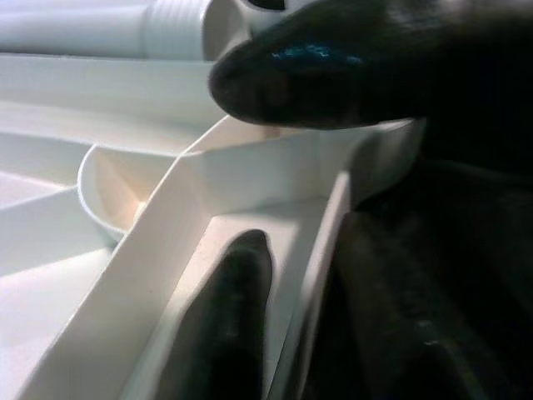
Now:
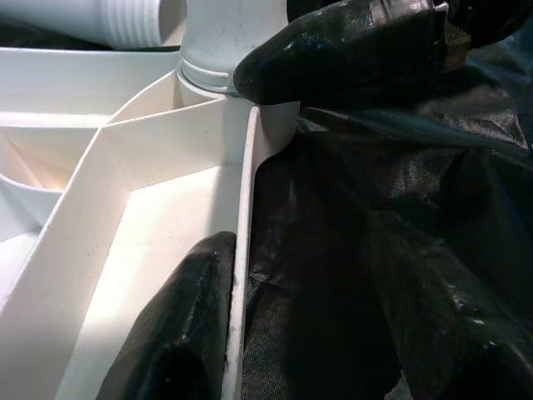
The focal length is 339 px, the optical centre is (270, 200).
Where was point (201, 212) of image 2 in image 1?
[282, 252]
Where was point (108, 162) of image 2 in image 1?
[176, 188]
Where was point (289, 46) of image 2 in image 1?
moved
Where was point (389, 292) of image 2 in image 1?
on the gripper
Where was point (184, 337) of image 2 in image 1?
on the gripper
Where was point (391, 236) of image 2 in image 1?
on the gripper
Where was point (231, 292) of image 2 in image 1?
on the gripper
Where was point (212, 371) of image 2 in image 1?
on the gripper
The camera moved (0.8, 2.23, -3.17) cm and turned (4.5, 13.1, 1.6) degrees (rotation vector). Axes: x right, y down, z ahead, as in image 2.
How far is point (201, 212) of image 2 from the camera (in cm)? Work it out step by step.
In image 1: (282, 252)
Lens distortion: small
With the camera's turn undone = (282, 252) rotated by (-4.5, -13.1, -1.6) degrees = (205, 282)
Shift in y = 282 - 212 = 70 px
Pixels from centre = 282 - 200 = 82 px
Depth = (focal length * move down - pixels from centre * move ahead) / shift = (339 * 2.23 - 82 * (-3.17)) / 70 = (755.97 - (-259.94)) / 70 = 1015.91 / 70 = 14.5 cm
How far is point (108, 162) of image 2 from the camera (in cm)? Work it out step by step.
In image 1: (176, 188)
Lens distortion: small
With the camera's turn undone = (176, 188) rotated by (-4.5, -13.1, -1.6) degrees = (85, 219)
Shift in y = 219 - 162 = 57 px
Pixels from centre = 219 - 200 = 19 px
Depth = (focal length * move down - pixels from centre * move ahead) / shift = (339 * 2.23 - 19 * (-3.17)) / 57 = (755.97 - (-60.23)) / 57 = 816.2 / 57 = 14.3 cm
